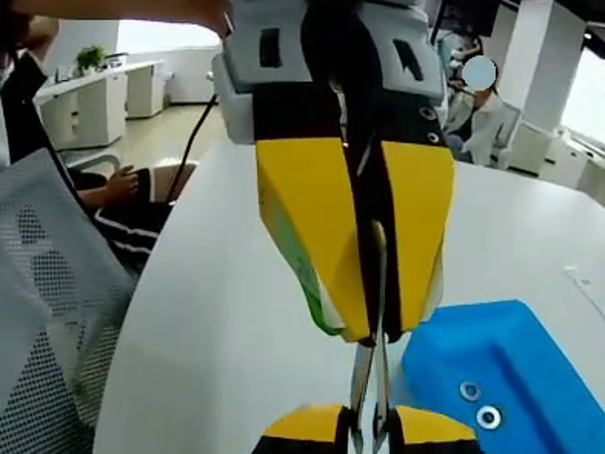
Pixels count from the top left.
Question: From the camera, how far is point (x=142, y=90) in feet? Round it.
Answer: 11 ft

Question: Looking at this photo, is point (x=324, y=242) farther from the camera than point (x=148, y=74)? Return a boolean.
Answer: false

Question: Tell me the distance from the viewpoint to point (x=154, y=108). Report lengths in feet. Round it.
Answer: 12 ft

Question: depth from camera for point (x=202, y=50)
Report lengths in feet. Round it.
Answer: 13 ft

